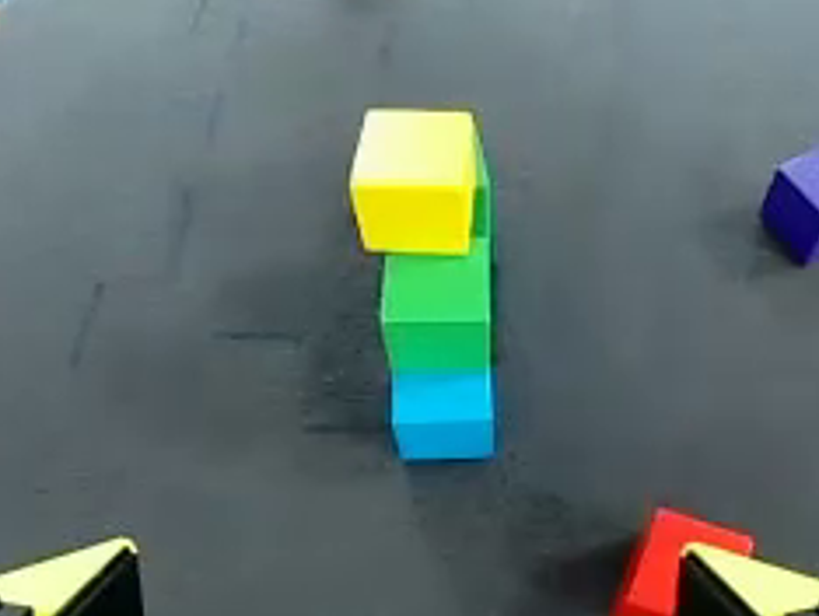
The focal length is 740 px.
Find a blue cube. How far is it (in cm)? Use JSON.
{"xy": [446, 411], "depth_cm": 21.7}
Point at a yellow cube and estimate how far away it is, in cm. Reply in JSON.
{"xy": [414, 180], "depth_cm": 19.1}
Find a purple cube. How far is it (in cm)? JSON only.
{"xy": [817, 197], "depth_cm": 24.7}
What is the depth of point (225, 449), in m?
0.248
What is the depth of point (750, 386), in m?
0.241
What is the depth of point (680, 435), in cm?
23.4
